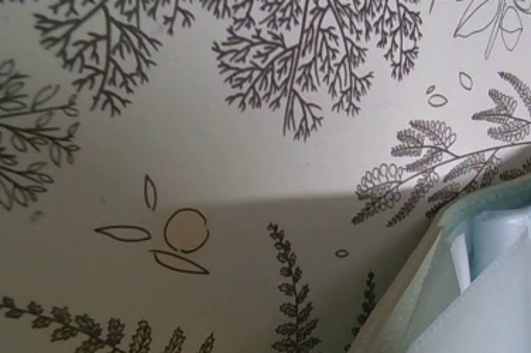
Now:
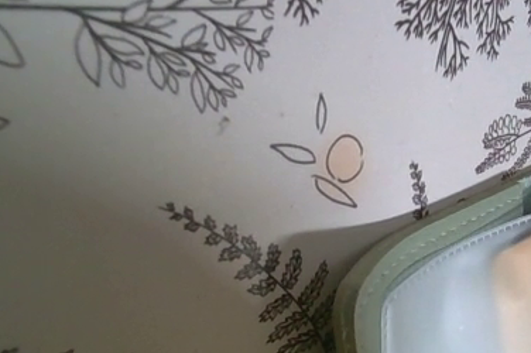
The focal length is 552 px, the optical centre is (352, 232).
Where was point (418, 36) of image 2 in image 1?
[256, 106]
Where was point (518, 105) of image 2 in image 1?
[395, 153]
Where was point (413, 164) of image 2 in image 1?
[271, 225]
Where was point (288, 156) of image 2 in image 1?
[118, 236]
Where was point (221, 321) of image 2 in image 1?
out of view
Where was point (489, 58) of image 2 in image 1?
[349, 114]
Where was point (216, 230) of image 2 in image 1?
[44, 314]
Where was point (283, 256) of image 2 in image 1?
[127, 328]
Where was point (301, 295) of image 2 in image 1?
out of view
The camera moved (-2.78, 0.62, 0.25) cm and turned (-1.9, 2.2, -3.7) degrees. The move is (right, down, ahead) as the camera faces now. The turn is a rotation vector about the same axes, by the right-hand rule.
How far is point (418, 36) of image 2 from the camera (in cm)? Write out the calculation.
Same point in image 1: (256, 106)
Lens distortion: small
Without the rotation = (256, 106) rotated by (1.9, -2.2, 3.7) degrees = (242, 79)
Shift in x = 242 - 418 = -176 px
Pixels from centre = 242 - 352 = -110 px
Depth = (focal length * move right - pixels from centre * move ahead) / shift = (552 * (-2.78) - (-110) * 0.25) / (-176) = (-1534.56 - (-27.5)) / (-176) = -1507.06 / (-176) = 8.6 cm
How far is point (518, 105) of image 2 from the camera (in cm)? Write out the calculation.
Same point in image 1: (395, 153)
Lens distortion: small
Without the rotation = (395, 153) rotated by (1.9, -2.2, 3.7) degrees = (380, 137)
Shift in x = 380 - 518 = -138 px
Pixels from centre = 380 - 352 = 28 px
Depth = (focal length * move right - pixels from centre * move ahead) / shift = (552 * (-2.78) - 28 * 0.25) / (-138) = (-1534.56 - 7) / (-138) = -1541.56 / (-138) = 11.2 cm
